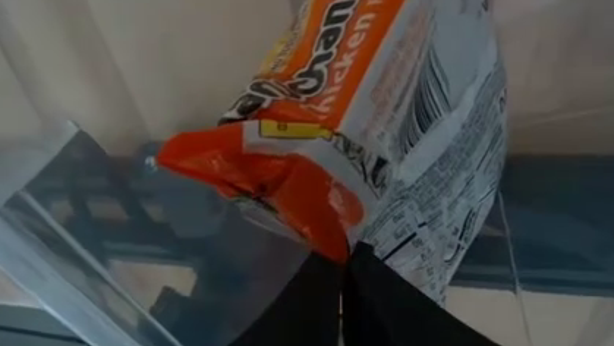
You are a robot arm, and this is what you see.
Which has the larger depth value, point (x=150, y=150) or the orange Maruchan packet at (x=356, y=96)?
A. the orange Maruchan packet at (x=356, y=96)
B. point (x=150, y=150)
B. point (x=150, y=150)
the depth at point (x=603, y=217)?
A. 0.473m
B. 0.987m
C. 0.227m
C. 0.227m
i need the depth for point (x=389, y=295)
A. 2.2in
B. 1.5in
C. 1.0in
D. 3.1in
D. 3.1in
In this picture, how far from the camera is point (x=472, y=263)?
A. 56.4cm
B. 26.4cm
B. 26.4cm
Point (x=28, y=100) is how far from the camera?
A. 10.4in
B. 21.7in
A. 10.4in
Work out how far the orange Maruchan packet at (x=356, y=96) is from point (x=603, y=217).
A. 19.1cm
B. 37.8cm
A. 19.1cm
